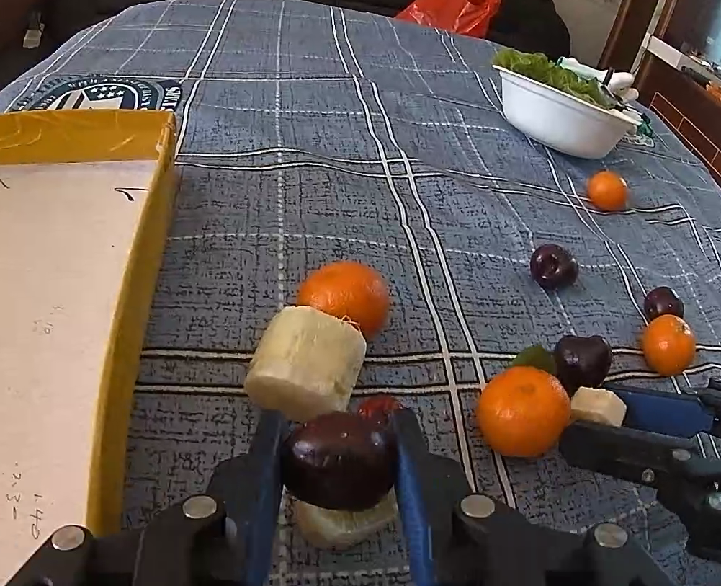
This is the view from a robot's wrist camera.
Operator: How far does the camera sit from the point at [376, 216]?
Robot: 24.9 cm
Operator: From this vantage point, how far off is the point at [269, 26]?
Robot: 47.4 cm
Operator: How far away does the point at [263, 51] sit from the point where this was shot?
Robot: 41.3 cm
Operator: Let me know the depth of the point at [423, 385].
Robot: 18.0 cm
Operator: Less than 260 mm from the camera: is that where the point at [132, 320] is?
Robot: Yes
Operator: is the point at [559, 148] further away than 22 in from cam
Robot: No
